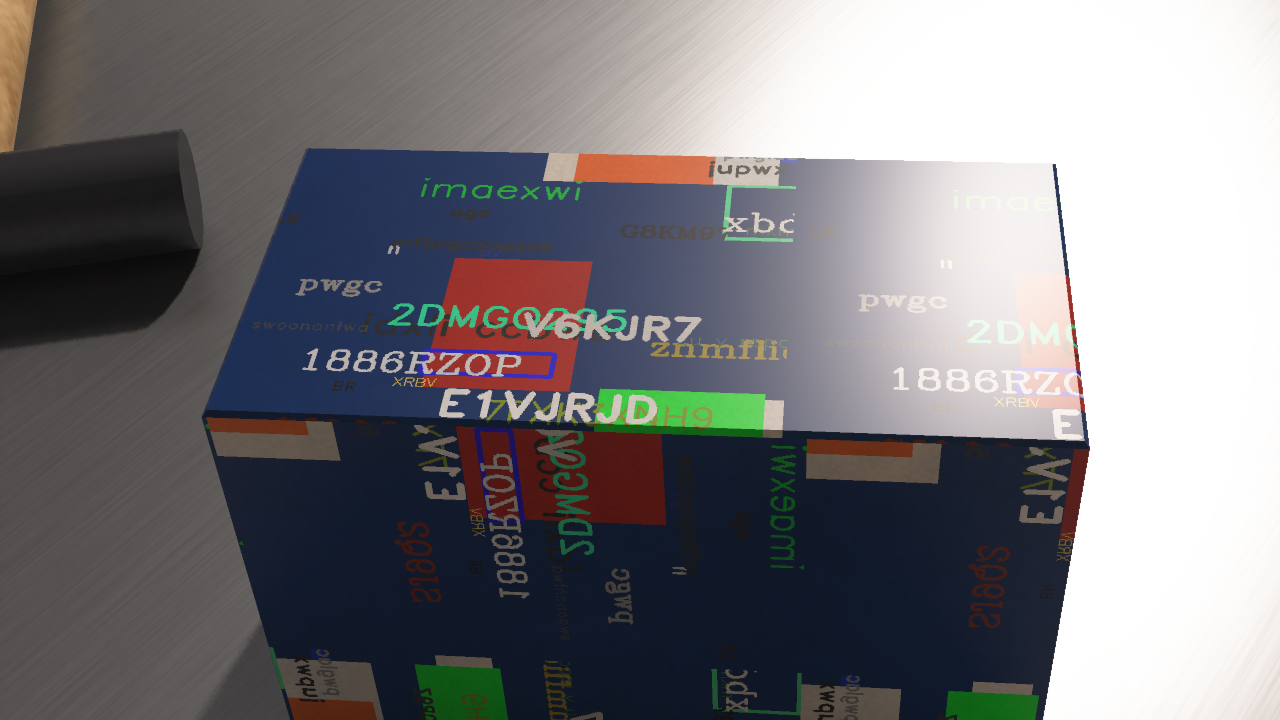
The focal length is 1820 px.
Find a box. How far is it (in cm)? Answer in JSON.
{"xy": [657, 437], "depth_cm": 25.8}
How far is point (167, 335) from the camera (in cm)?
39.2
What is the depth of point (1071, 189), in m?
0.415
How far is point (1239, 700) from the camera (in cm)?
30.9
